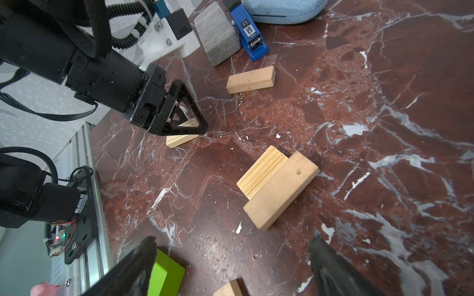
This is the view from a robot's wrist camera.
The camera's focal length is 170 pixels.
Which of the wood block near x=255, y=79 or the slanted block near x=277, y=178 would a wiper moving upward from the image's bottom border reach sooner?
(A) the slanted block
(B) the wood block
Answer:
A
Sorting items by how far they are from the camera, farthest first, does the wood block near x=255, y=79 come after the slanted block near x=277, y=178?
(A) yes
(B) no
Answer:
B
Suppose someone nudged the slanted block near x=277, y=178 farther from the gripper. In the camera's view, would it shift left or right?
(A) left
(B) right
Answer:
B
